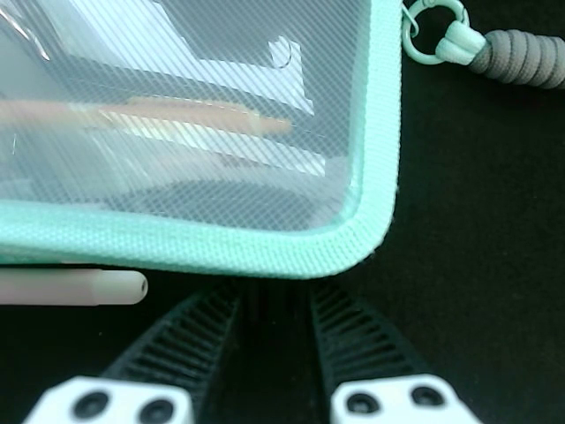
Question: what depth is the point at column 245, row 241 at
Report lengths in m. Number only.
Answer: 0.112

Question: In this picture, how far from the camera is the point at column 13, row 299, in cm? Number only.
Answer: 14.9

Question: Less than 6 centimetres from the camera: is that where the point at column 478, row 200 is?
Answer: no

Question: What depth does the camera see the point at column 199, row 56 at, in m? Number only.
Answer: 0.164

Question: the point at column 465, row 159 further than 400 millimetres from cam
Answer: no

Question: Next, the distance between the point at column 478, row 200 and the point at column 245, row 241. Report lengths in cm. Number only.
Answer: 9.7

